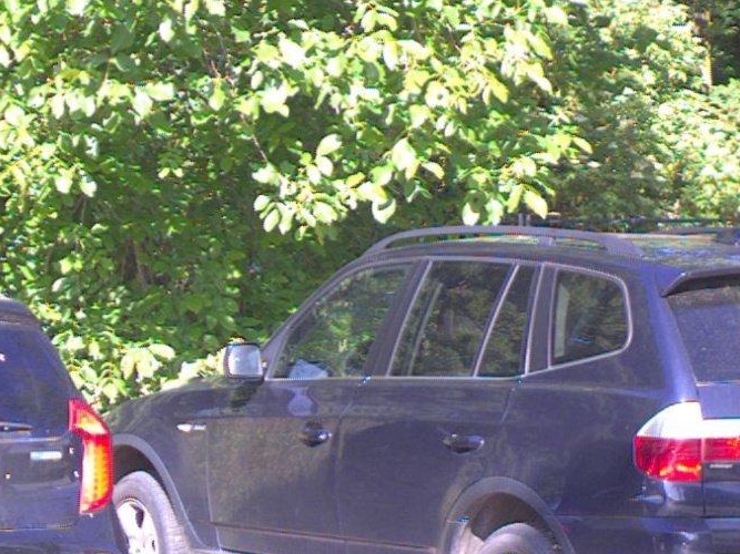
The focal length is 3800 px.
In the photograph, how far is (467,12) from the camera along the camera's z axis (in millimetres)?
20345

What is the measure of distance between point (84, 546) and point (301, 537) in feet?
9.61

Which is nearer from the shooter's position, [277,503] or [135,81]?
[277,503]

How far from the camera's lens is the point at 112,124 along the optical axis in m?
19.8

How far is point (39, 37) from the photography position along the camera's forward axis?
19.8 m

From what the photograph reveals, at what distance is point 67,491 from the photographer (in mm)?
11989

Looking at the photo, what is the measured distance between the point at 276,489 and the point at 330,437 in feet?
1.16

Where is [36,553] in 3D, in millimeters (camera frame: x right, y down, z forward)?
(-1050, 864, 11923)

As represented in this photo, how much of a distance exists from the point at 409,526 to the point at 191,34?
17.9 ft

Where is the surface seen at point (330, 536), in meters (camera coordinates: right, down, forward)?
(-0.15, 0.96, 14.12)

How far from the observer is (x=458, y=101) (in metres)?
20.2

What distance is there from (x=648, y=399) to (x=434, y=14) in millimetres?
8250

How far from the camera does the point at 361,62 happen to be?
64.5 ft

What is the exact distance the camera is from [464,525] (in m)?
13.4

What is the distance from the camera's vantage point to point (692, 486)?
40.3 feet

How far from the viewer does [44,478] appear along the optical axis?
12228 millimetres

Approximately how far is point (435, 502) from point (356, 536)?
48cm

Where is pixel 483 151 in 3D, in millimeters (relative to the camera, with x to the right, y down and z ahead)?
(612, -673, 20554)

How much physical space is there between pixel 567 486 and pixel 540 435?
0.38 metres
